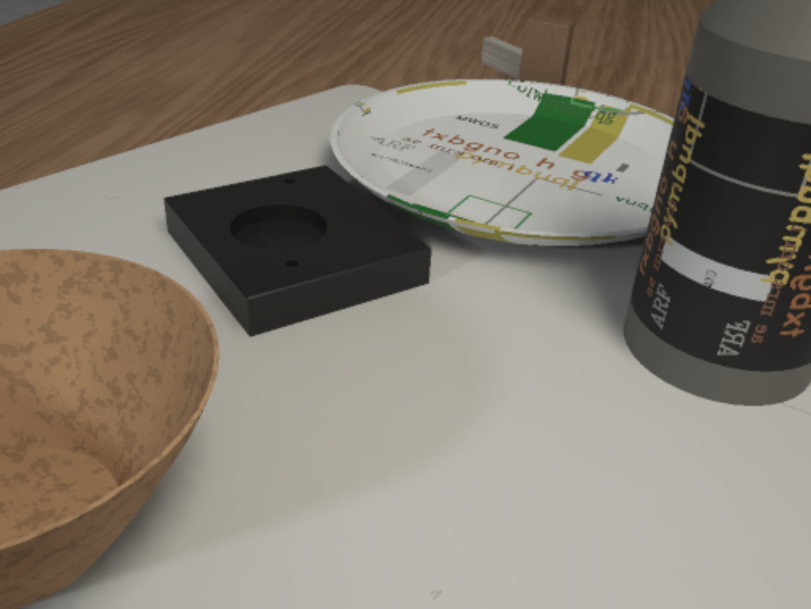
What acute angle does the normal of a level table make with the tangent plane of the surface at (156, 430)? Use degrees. 32°.
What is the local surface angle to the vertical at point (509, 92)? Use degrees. 49°.
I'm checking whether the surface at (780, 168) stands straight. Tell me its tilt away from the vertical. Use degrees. 0°.
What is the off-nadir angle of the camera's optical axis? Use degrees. 57°.
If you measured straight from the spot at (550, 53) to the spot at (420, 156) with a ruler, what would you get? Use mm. 131 millimetres.
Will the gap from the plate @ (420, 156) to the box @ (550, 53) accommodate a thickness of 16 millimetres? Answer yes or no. No.
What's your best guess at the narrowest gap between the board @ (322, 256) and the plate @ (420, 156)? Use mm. 4 millimetres.
